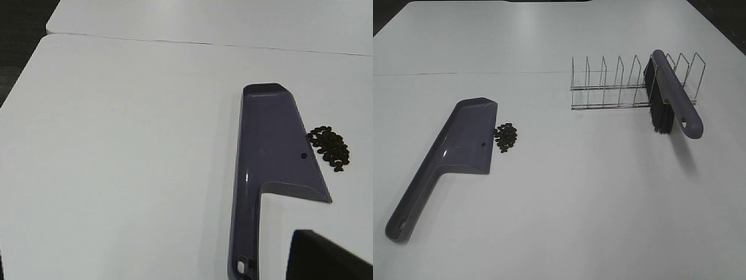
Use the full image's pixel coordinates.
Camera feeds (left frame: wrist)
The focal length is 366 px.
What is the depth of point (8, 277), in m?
0.386
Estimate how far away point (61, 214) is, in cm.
43.8
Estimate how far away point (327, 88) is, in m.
0.615
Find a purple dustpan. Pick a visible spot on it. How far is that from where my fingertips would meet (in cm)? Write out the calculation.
Where the fingertips would meet: at (143, 258), depth ≈ 12.1 cm
Purple dustpan: at (270, 142), depth ≈ 52.1 cm
Forward = object depth - fingertip depth = 52.1 - 12.1 = 40.0 cm
Right of the fingertips ≈ 18.0 cm
Down from the fingertips ≈ -6.0 cm
Total distance = √(forward² + right² + down²) = √(40.0² + 18.0² + (-6.0)²) = 44.3 cm
